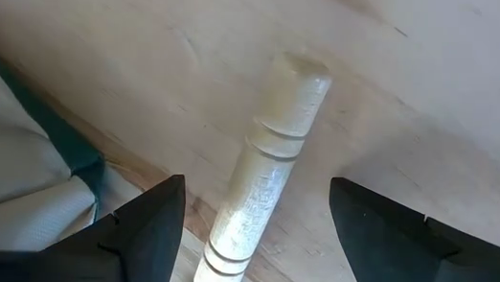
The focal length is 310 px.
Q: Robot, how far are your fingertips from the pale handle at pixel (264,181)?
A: 14 millimetres.
